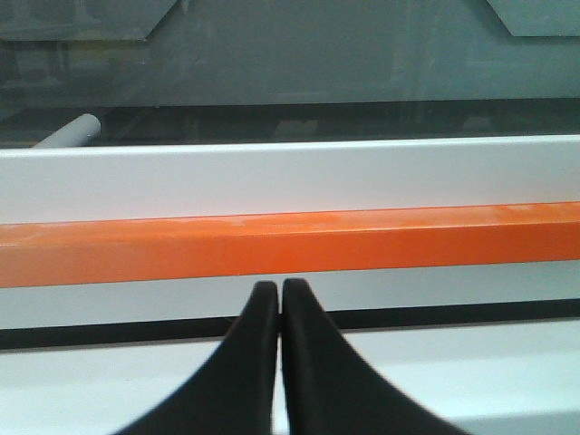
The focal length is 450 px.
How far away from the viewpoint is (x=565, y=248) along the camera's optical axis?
0.23 m

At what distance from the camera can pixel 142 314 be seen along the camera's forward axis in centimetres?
23.5

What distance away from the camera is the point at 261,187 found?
21.7 cm

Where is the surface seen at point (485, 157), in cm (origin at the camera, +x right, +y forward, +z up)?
(10.3, 22.3, 2.1)

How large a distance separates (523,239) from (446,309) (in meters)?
0.07

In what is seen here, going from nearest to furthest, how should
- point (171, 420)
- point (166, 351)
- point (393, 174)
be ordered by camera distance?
1. point (171, 420)
2. point (393, 174)
3. point (166, 351)

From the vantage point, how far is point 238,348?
0.08 meters

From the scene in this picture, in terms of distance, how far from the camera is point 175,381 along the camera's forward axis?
230 mm

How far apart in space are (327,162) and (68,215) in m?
0.12

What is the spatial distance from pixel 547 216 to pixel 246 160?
0.502 ft

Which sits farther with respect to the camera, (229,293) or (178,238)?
(229,293)

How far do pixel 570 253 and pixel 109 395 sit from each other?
9.51 inches

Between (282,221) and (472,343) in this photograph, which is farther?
(472,343)

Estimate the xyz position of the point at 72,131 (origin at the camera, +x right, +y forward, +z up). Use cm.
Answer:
(-34.3, 75.0, 11.1)

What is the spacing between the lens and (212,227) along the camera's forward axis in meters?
0.21

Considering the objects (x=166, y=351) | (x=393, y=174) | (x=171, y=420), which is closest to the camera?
(x=171, y=420)

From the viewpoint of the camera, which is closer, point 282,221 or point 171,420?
point 171,420

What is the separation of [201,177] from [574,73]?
1.05 meters

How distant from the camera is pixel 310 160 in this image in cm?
21.4

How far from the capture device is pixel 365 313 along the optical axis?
10.20 inches

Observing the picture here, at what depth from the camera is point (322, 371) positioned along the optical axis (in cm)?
7.5

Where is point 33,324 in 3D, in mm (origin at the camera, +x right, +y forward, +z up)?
(-127, 234, -66)

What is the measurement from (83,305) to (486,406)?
0.676ft
